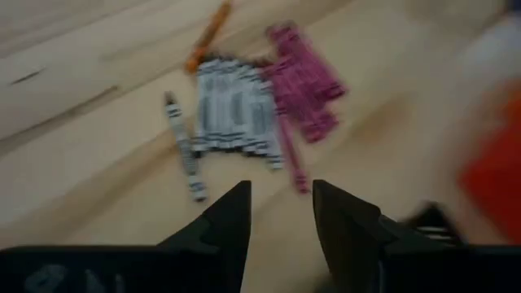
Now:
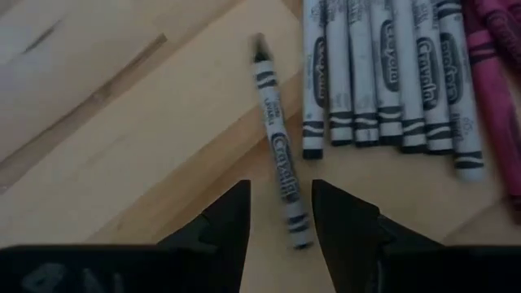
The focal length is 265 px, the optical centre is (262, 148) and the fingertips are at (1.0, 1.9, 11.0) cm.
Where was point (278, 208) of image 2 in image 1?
[184, 178]
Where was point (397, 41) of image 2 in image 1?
[242, 103]
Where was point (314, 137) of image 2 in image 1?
[201, 145]
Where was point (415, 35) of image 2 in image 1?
[251, 101]
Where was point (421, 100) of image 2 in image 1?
[253, 130]
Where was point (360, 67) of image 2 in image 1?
[224, 112]
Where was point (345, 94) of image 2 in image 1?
[216, 125]
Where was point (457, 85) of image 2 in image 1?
[269, 124]
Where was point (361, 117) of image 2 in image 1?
[224, 136]
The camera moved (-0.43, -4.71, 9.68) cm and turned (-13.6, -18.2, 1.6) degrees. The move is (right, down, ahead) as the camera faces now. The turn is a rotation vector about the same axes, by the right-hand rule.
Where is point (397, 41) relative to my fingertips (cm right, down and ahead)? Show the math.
Match in image 1: (242, 103)
Lens distortion: small
Corrected for the turn = (242, 103) rotated by (13.6, 18.2, -1.6) degrees = (327, 31)
Shift in x = 327 - 397 = -70 px
Pixels from centre = 327 - 262 = 65 px
Depth = (focal length * move right - pixels from centre * move ahead) / shift = (265 * (-0.43) - 65 * 9.68) / (-70) = (-113.95 - 629.2) / (-70) = -743.15 / (-70) = 10.6 cm
Right of the camera = (x - centre x) * depth / focal length = (397 - 262) * 10.6 / 265 = 5.4 cm
Down from the camera = (y - centre y) * depth / focal length = (41 - 148) * 10.6 / 265 = -4.3 cm
Offset = (right, down, depth) - fingertips = (5.4, -4.3, 10.6) - (1.0, 1.9, 11.0) = (4.4, -6.2, -0.4) cm
If I closed now, would that point be between the fingertips? no
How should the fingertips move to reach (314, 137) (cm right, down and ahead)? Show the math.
Match in image 1: (201, 145)
Lens distortion: small
Corrected for the turn = (201, 145) rotated by (13.6, 18.2, -1.6) degrees = (285, 82)
Shift in y = 82 - 137 = -55 px
Pixels from centre = 82 - 148 = -66 px
Depth = (focal length * move down - pixels from centre * move ahead) / shift = (265 * (-4.71) - (-66) * 9.68) / (-55) = (-1248.15 - (-638.88)) / (-55) = -609.27 / (-55) = 11.1 cm
Right of the camera = (x - centre x) * depth / focal length = (314 - 262) * 11.1 / 265 = 2.2 cm
Down from the camera = (y - centre y) * depth / focal length = (137 - 148) * 11.1 / 265 = -0.5 cm
Offset = (right, down, depth) - fingertips = (2.2, -0.5, 11.1) - (1.0, 1.9, 11.0) = (1.2, -2.4, 0.1) cm
If I closed now, would that point be between the fingertips? no
